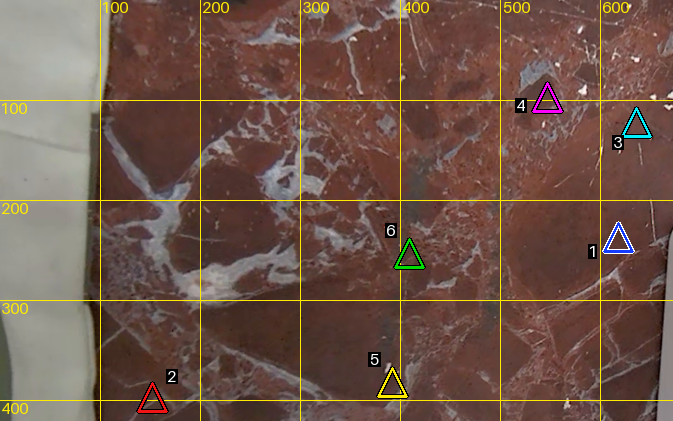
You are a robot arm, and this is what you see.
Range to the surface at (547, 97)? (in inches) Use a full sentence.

The camera sees the surface at (547, 97) at a depth of 10.5 inches.

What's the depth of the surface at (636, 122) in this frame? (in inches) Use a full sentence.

The estimated depth of the surface at (636, 122) from the camera is 10.4 inches.

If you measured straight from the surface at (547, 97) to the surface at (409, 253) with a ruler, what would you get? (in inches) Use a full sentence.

The distance from the surface at (547, 97) to the surface at (409, 253) is 3.7 inches.

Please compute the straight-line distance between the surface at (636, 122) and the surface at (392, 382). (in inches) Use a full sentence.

Measured in 3D, the distance from the surface at (636, 122) to the surface at (392, 382) is 6.8 inches.

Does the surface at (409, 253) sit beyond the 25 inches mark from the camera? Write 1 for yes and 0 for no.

0

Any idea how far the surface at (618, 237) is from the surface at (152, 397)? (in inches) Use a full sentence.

The surface at (618, 237) and the surface at (152, 397) are 9.2 inches apart.

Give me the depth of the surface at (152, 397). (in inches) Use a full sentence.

The surface at (152, 397) appears at a camera distance of 11.9 inches.

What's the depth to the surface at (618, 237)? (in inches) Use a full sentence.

Seen from the camera, the surface at (618, 237) lies at a depth of 10.9 inches.

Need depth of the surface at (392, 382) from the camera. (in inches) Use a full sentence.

The z-distance from the camera to the surface at (392, 382) is 11.6 inches.

